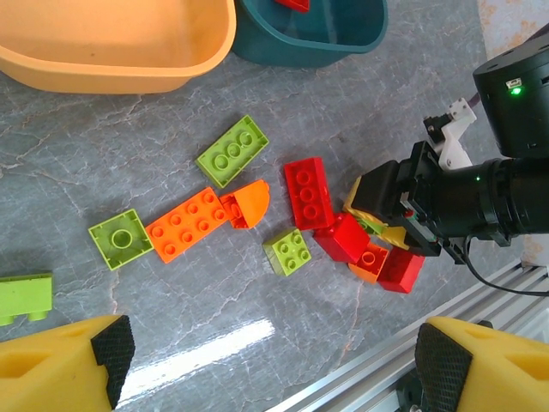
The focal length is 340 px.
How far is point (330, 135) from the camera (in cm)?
36.0
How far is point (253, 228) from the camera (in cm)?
30.4
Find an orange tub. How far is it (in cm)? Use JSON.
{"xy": [67, 46], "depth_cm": 23.6}
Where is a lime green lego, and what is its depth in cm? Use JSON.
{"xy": [235, 149], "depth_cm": 29.2}
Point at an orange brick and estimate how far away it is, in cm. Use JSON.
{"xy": [177, 231], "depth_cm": 25.9}
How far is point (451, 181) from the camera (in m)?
0.264
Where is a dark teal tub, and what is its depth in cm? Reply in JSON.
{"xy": [275, 34], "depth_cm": 25.2}
